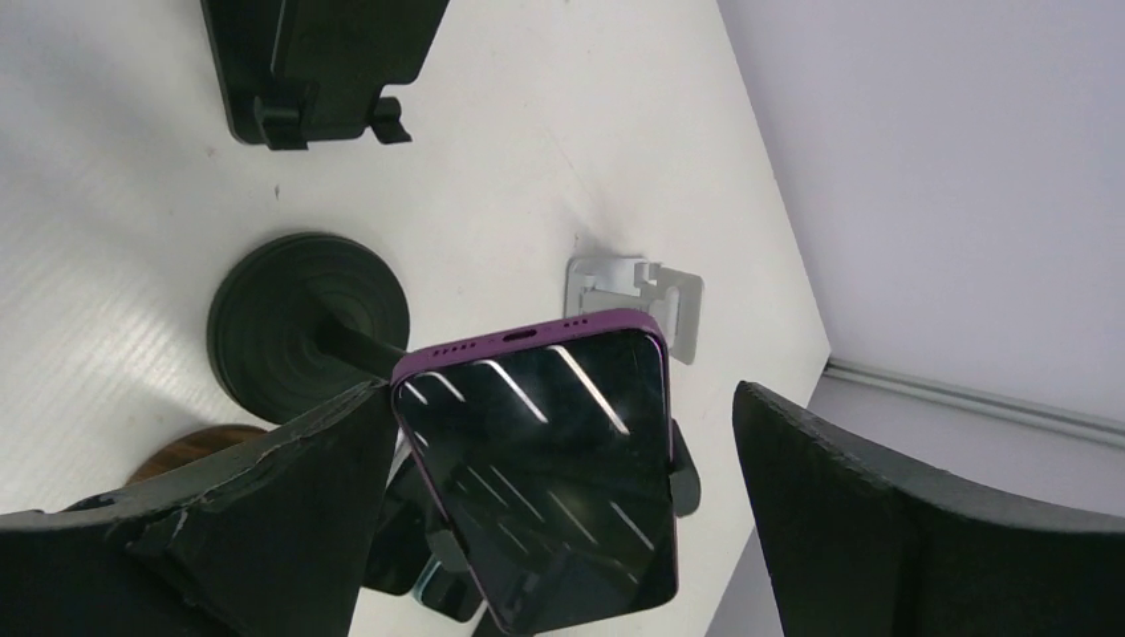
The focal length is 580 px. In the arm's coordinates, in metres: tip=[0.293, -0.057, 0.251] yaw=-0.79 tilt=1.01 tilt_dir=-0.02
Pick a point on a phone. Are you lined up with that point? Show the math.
Phone: at (545, 465)
Where the gripper would land if lowered straight down: (564, 396)
Error right in the image ~ -0.009 m
Error up in the image ~ -0.016 m
Image right, in the arm's axes = (cos(yaw), sin(yaw)) = (cos(-0.79), sin(-0.79)) = (0.704, -0.710)
Image up, in the arm's axes = (-sin(yaw), cos(yaw)) = (0.710, 0.704)
Move = error right * image right + error up * image up = -0.009 * (0.704, -0.710) + (-0.016) * (0.710, 0.704) = (-0.018, -0.005) m
Goal = tip + move = (0.293, -0.057) + (-0.018, -0.005) = (0.275, -0.062) m
Distance to move = sqrt((-0.018)**2 + (-0.005)**2) = 0.019 m
Lined up (within 0.02 m)? 0.019 < 0.02, so yes
